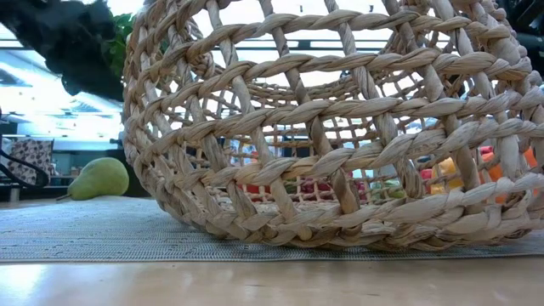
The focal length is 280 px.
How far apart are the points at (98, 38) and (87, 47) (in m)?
0.018
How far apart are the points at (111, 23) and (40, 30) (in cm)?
12.6
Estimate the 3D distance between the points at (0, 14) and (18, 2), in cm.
2.7
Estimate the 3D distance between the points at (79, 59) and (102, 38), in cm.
8.8
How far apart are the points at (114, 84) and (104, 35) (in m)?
0.101
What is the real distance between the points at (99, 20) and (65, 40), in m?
0.063
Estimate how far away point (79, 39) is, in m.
0.351
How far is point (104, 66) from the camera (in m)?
0.379
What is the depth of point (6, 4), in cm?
34.1
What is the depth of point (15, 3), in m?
0.344
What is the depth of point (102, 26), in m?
0.405
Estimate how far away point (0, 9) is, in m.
0.343
